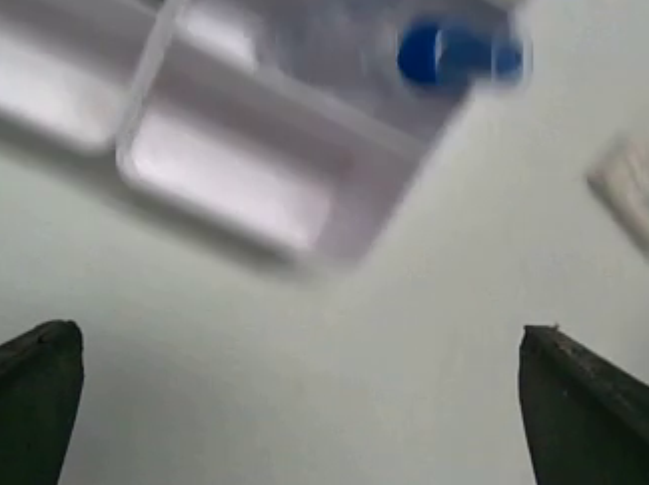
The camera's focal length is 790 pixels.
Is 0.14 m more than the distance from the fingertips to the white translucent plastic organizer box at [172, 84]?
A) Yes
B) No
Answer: B
